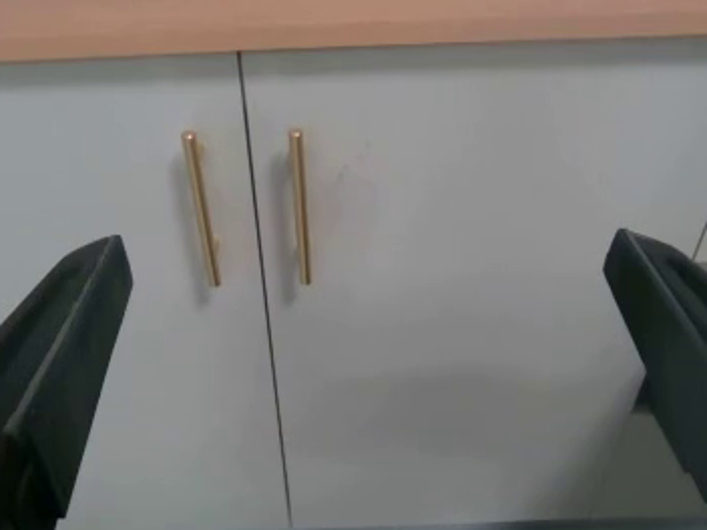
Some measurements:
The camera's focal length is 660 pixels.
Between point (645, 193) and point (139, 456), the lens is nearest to point (645, 193).
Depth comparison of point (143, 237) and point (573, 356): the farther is point (573, 356).
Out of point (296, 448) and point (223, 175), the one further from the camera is point (296, 448).
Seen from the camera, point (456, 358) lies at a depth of 67.5 cm.
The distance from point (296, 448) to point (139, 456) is 17.9 cm.
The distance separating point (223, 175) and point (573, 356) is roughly 41.4 cm.
